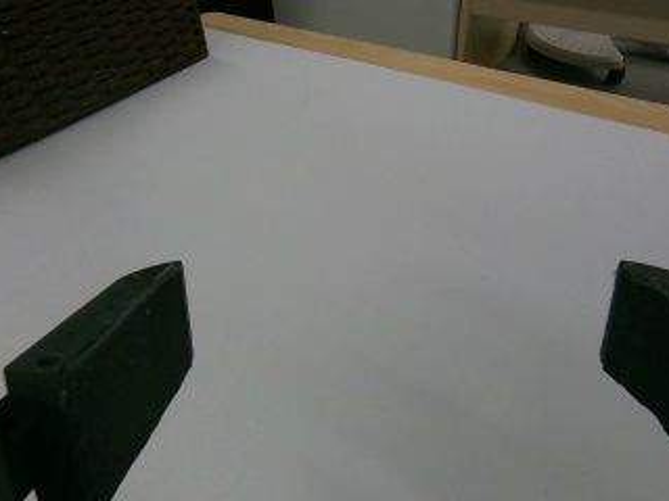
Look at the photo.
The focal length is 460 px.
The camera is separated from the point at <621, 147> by 342 mm.
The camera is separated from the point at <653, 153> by 332 mm.
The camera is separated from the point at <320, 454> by 199 mm.
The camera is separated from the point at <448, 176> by 333 mm.
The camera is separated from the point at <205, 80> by 486 mm.
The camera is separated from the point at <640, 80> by 1585 mm.
